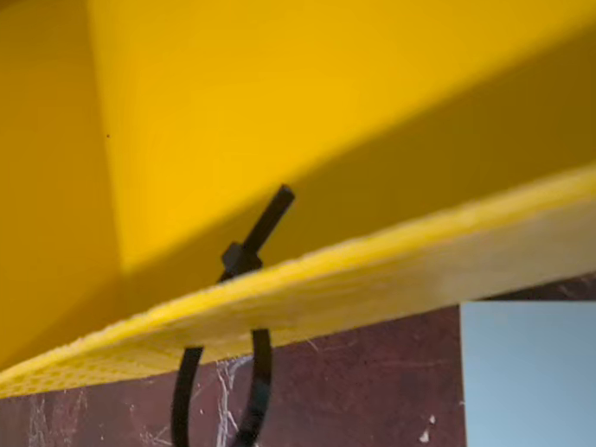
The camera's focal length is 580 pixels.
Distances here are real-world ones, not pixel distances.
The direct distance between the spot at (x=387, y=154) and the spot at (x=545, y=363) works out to 71mm.
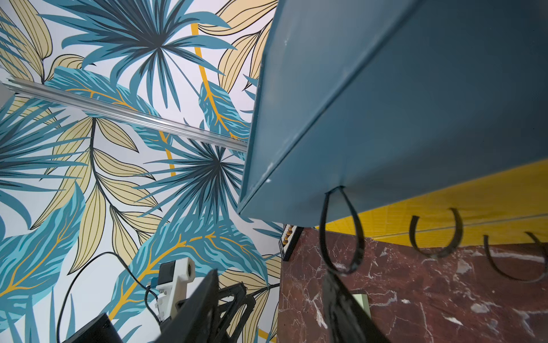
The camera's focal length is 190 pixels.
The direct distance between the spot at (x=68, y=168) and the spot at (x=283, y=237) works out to 691mm.
